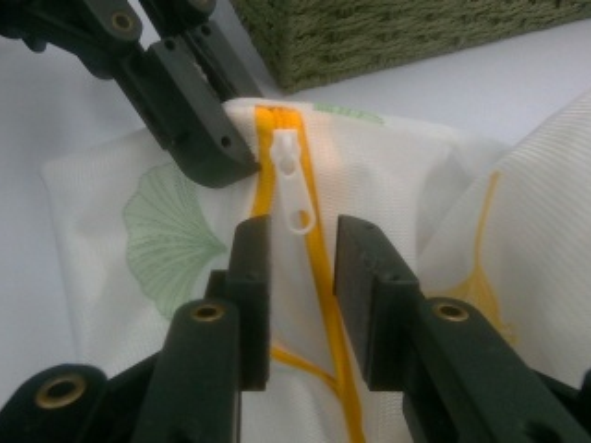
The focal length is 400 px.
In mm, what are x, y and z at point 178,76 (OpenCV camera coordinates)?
(-30, -38, 102)

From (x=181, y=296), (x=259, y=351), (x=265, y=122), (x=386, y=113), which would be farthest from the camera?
(x=386, y=113)

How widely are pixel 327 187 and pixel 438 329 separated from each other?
0.063 meters

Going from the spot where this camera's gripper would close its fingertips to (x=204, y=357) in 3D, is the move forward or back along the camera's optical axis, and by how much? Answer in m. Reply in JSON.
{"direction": "back", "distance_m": 0.056}

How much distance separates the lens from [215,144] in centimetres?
10.8

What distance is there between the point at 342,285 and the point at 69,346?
0.375ft

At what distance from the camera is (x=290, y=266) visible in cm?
11.1

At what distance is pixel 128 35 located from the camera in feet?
0.315

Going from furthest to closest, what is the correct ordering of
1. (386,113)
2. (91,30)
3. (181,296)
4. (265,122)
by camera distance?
1. (386,113)
2. (181,296)
3. (265,122)
4. (91,30)

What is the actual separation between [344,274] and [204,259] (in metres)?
0.067

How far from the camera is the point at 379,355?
7.4 centimetres

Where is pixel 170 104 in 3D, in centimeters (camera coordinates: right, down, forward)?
(-3.3, -3.1, 10.5)

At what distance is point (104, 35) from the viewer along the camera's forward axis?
0.095 m

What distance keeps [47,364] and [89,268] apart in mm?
38

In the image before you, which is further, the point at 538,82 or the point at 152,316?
the point at 538,82

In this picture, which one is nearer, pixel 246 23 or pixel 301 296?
pixel 301 296

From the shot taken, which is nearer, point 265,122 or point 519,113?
point 265,122

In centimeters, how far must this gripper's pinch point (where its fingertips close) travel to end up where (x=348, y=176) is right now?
2.3

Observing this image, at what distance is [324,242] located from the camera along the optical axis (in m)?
0.108

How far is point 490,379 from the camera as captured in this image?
2.11 inches

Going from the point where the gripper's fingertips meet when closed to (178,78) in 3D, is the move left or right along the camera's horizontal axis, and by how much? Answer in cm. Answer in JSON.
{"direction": "left", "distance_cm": 3.1}

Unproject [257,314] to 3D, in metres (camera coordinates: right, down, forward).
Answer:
(-0.007, 0.017, 0.072)

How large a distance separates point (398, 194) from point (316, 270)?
30 mm

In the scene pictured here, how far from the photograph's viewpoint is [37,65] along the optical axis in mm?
227

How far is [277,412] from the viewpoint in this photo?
13.1cm

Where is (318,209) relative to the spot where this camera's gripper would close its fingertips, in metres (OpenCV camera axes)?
(0.006, -0.010, 0.007)

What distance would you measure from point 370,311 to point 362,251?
1.2cm
